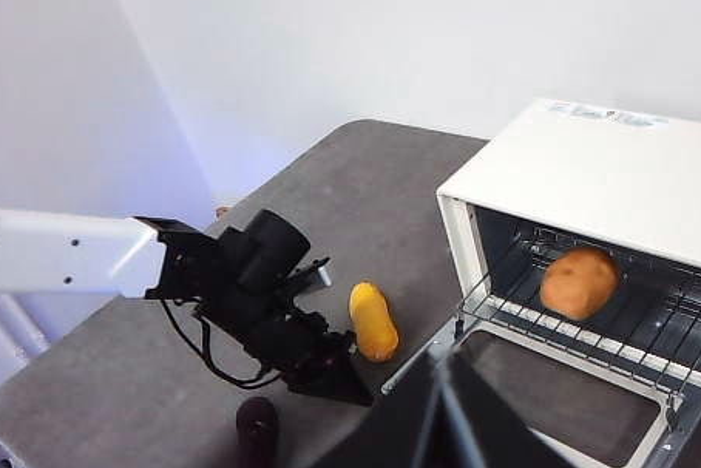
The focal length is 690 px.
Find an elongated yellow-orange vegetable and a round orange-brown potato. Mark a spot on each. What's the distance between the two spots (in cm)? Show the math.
Elongated yellow-orange vegetable: pixel (377, 335), depth ≈ 81.6 cm
Round orange-brown potato: pixel (579, 284), depth ≈ 67.7 cm
Gap in the image plane ≈ 22.2 cm
Depth gap = 81.6 - 67.7 = 13.9 cm
Distance = √(gap in the image plane² + depth gap²) = √(22.2² + 13.9²) = 26.2 cm
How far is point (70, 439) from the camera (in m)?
0.819
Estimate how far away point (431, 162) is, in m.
1.163
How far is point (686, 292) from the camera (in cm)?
74.6
